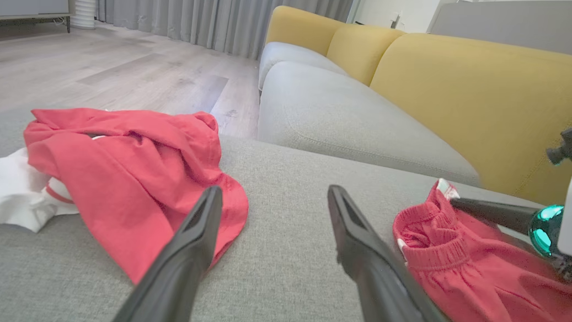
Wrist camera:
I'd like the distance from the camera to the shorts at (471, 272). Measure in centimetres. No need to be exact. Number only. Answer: 21
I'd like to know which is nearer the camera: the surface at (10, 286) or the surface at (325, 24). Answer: surface at (10, 286)
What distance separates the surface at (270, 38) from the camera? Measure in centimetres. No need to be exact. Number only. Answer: 268
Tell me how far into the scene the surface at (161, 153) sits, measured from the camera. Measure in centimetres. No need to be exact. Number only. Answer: 22
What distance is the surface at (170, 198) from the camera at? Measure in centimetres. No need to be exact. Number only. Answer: 20
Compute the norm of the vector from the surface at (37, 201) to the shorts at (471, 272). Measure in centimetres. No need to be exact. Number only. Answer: 32
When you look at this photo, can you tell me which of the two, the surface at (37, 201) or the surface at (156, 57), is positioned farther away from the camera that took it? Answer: surface at (156, 57)
